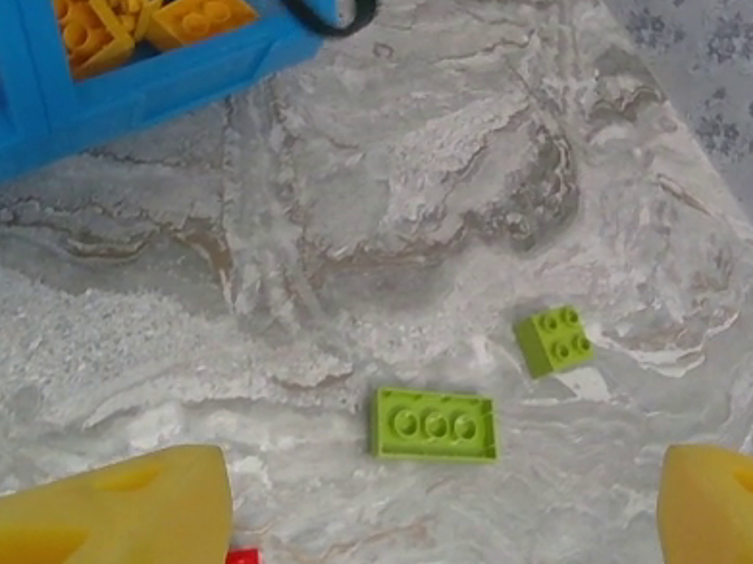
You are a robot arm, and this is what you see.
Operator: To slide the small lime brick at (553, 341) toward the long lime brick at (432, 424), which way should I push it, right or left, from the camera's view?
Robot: left
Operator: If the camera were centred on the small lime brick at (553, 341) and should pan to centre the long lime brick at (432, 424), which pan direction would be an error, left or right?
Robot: right
